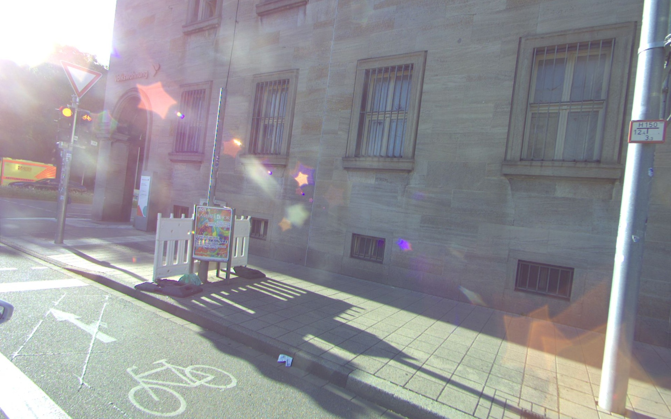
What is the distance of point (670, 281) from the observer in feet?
16.5

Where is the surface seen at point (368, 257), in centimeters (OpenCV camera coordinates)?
(71, 84, 777)

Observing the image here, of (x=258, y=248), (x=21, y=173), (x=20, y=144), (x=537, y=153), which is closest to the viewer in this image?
(x=537, y=153)

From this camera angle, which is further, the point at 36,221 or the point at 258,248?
the point at 36,221

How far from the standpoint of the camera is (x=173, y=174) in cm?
1132

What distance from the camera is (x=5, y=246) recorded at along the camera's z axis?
25.6 ft

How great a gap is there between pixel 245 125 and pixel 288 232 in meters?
3.33

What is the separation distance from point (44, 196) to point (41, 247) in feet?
55.9

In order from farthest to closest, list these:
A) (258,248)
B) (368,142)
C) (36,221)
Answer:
1. (36,221)
2. (258,248)
3. (368,142)

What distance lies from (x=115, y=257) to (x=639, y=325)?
28.5ft

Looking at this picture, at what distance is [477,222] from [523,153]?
4.71ft

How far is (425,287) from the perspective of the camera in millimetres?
6862

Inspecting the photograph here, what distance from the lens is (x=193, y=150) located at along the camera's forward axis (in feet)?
35.5

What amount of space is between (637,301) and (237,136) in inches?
363

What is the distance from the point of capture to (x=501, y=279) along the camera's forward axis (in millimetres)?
6151

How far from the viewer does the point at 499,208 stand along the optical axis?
6.25 metres

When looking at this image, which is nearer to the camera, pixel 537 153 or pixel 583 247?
pixel 583 247

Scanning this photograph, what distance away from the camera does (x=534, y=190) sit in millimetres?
5989

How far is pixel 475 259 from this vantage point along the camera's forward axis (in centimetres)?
643

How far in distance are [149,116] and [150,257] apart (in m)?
6.72

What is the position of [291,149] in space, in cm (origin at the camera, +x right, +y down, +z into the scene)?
(-115, -172, 881)

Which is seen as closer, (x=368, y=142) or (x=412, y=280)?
(x=412, y=280)

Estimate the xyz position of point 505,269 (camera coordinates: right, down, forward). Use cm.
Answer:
(300, 87, 615)
